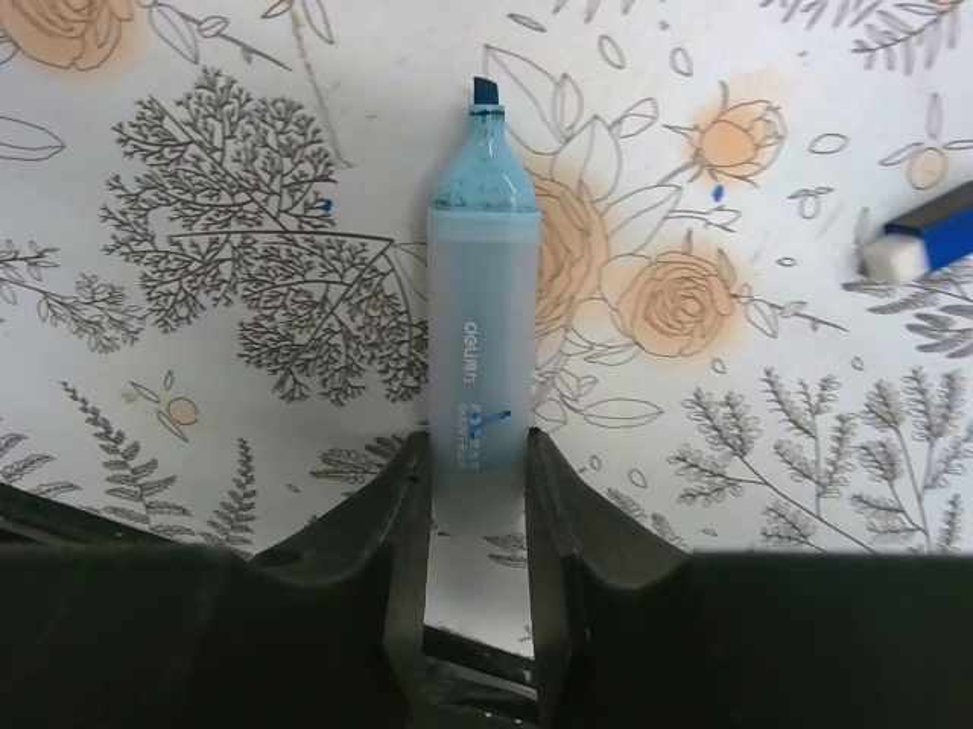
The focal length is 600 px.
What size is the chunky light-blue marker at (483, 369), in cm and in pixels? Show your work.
Real span: about 10.3 cm
Edges: (483, 79), (483, 533)
Apparent span = 533 - 79 = 454 px
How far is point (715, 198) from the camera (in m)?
0.137
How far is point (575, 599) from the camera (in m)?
0.060
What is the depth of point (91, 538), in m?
0.160
